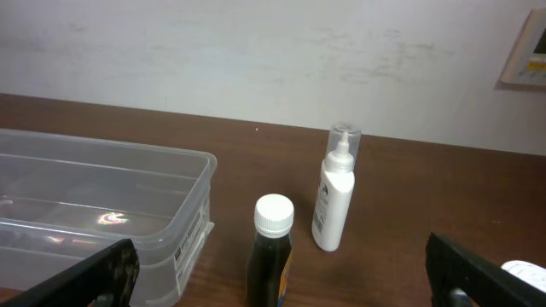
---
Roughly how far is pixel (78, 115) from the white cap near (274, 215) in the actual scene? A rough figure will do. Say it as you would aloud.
Six hundred ten millimetres.
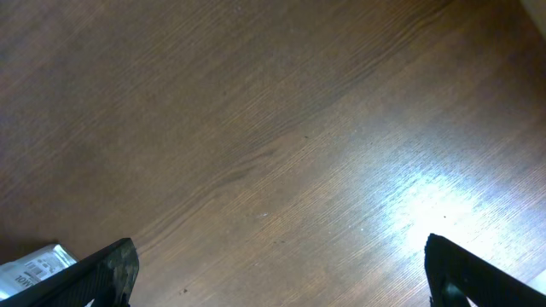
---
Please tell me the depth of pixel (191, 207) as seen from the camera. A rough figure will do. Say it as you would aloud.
Three hundred seventy-three millimetres.
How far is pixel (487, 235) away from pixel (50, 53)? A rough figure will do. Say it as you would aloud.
Six hundred forty-one millimetres.
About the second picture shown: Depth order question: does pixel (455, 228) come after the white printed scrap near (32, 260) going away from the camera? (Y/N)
Y.
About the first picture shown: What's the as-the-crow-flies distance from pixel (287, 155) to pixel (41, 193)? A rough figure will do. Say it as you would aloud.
Three hundred seventy-one millimetres.
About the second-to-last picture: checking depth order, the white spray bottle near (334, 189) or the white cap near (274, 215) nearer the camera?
The white cap.
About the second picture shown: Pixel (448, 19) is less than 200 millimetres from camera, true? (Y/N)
N.
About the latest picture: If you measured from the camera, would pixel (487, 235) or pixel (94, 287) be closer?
Pixel (94, 287).
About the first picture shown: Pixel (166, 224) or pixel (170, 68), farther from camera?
Pixel (170, 68).
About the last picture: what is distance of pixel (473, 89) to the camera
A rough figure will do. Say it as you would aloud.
Three hundred seventy millimetres.
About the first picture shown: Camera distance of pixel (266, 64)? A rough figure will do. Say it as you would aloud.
Five hundred eighty-one millimetres.
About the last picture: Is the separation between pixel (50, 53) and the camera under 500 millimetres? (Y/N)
Y.
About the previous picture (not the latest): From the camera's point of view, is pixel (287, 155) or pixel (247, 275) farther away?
Pixel (287, 155).
